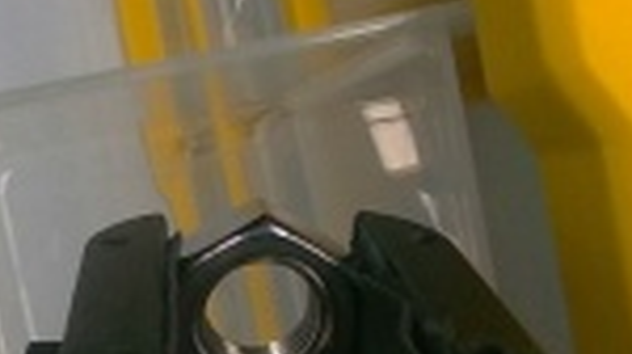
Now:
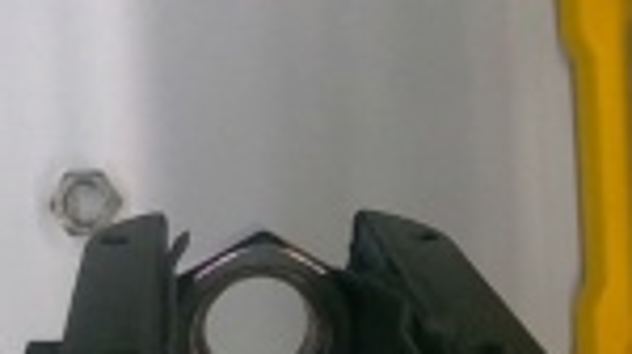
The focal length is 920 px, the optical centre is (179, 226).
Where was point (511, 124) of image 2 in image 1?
hidden
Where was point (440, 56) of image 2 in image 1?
[65, 214]
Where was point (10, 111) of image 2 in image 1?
out of view
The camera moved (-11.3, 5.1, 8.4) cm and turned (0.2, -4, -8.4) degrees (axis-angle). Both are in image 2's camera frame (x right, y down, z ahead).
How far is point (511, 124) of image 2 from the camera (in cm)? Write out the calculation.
In image 1: hidden, so can't triangulate
Estimated depth ≈ 32.6 cm
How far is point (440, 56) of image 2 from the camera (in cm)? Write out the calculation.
In image 1: (65, 214)
Lens distortion: small
Without the rotation = (65, 214) rotated by (-0.2, 4, 8.4) degrees = (132, 206)
Parallax in x = 132 - 440 = -308 px
Pixels from centre = 132 - 179 = -47 px
Depth = (focal length · move right - pixels from centre · move ahead) / parallax = (920 · (-11.3) - (-47) · 8.4) / (-308) = (-10396 - (-394.8)) / (-308) = -10001.2 / (-308) = 32.5 cm
